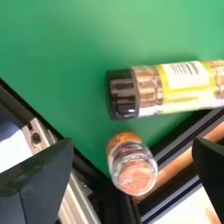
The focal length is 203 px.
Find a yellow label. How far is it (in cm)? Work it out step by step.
Position in the image: (168, 88)
Opposite edges: (162, 88), (215, 83)
Size in pixels = sqrt((215 - 162)**2 + (88 - 83)**2) = 53 px
Actual size ~ 4.9 cm
Depth = focal length * actual size / size in pixels = 203 * 4.9 / 53 = 18.8 cm
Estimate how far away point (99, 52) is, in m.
0.190
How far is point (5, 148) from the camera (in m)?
0.214
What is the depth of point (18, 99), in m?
0.192
